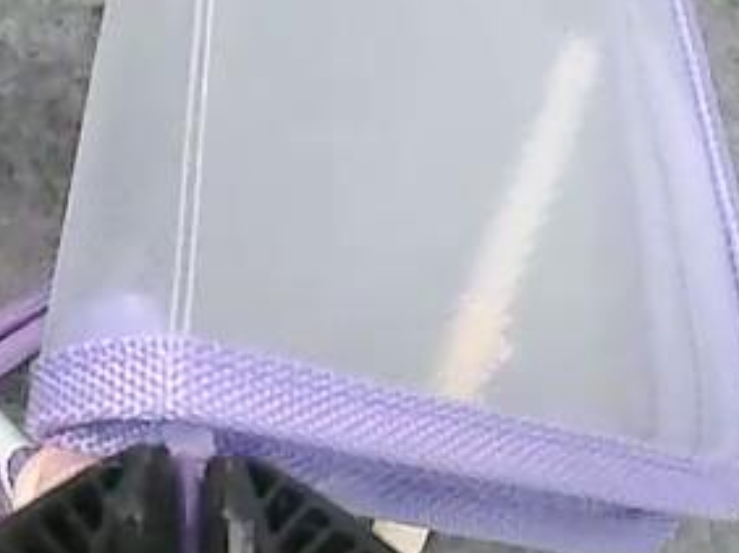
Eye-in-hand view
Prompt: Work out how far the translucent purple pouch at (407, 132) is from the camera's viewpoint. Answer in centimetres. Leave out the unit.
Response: 22.2

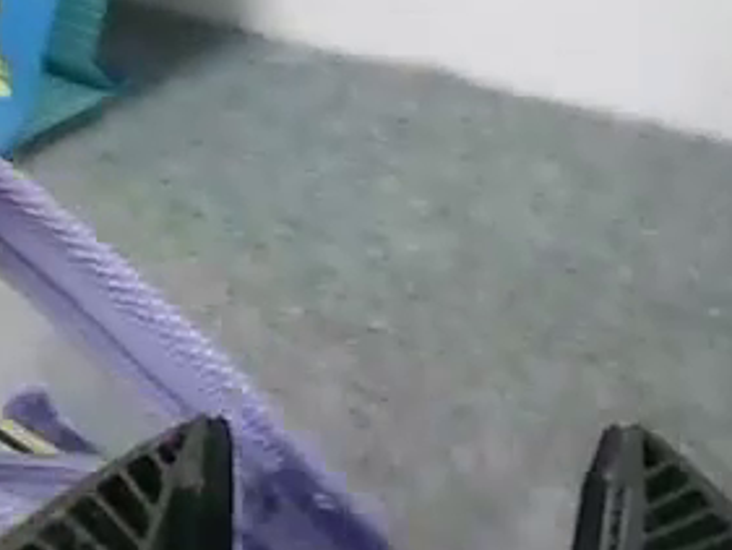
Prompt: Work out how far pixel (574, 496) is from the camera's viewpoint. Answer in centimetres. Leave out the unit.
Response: 35.7

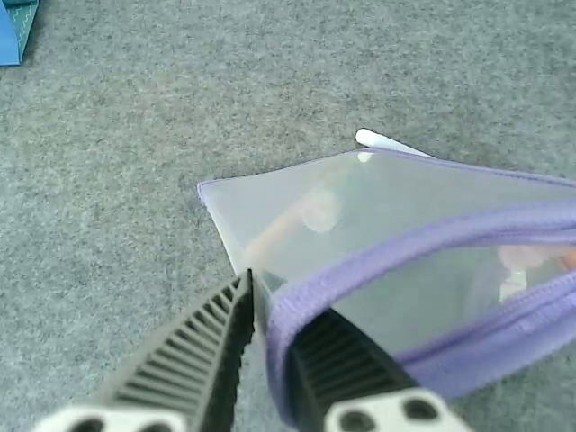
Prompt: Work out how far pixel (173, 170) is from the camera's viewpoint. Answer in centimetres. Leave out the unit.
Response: 31.6

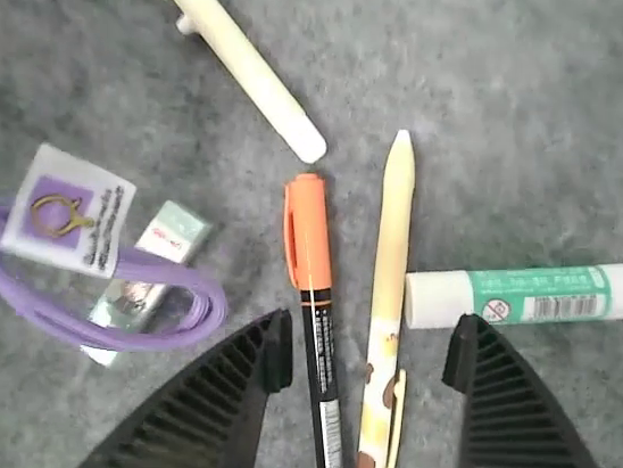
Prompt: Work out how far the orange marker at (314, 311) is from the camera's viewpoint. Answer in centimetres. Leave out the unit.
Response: 18.4

